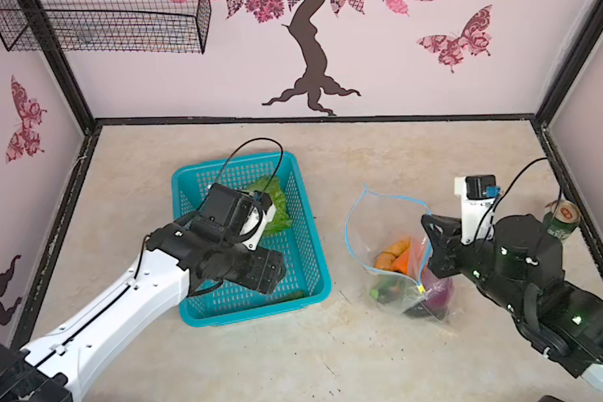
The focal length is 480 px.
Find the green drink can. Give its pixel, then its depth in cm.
(563, 217), 92.1 cm
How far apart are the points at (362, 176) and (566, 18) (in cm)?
58.2
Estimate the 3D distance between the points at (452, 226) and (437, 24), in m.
0.587
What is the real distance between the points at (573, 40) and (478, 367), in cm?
76.3
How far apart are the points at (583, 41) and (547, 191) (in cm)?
34.2
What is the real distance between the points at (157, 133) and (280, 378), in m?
0.680
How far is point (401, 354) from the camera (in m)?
0.867
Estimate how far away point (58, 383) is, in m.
0.423
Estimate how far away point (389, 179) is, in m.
1.118
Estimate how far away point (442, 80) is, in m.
1.201
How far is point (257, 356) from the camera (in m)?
0.875
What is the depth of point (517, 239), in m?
0.540
